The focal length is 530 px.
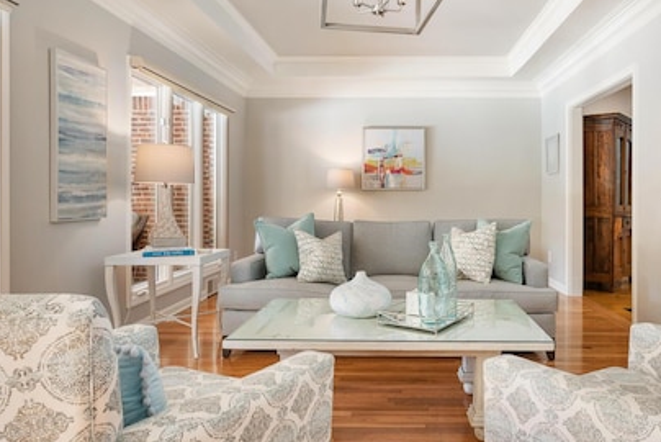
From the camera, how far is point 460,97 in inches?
232

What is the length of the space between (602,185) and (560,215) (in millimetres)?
639

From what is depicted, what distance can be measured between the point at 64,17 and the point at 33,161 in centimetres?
85

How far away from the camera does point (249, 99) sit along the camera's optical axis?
6.36 m

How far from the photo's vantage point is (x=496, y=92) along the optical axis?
5811mm

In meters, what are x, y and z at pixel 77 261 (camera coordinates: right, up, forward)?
(-1.44, -0.22, 3.28)

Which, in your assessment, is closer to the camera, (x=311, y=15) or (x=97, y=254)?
(x=97, y=254)

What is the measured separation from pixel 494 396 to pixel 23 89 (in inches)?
105

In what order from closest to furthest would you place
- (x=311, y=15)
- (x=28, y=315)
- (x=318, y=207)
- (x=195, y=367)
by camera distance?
1. (x=28, y=315)
2. (x=195, y=367)
3. (x=311, y=15)
4. (x=318, y=207)

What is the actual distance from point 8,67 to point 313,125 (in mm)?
3816

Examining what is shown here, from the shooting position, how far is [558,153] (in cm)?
512

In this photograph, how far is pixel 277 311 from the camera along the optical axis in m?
2.64

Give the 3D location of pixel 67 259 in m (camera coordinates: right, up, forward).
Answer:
(-1.45, -0.21, 3.20)

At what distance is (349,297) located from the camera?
2456 millimetres

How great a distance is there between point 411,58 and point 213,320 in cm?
329

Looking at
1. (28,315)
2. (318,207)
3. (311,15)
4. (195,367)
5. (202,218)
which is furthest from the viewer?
(318,207)

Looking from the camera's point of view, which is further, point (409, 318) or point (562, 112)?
point (562, 112)

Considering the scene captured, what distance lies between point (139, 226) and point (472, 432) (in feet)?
9.63

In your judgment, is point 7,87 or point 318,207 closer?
point 7,87

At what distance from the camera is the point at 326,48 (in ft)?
17.4

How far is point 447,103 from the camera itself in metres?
5.94

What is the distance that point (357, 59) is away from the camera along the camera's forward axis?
5639 millimetres

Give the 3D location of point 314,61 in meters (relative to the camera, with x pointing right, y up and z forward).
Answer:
(-0.15, 1.75, 5.71)
